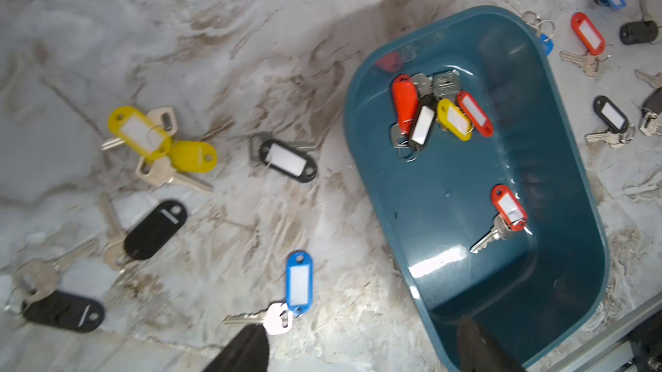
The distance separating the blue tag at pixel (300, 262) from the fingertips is 0.15 m.
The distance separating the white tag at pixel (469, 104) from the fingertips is 0.22 m.
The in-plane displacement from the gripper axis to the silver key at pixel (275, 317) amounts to 0.07 m to the left and 0.11 m down.
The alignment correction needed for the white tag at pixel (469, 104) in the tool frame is 0.10 m to the right and 0.03 m up.
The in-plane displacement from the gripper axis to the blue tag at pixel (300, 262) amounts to 0.05 m to the left and 0.07 m down.
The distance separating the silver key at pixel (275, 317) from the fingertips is 0.16 m.
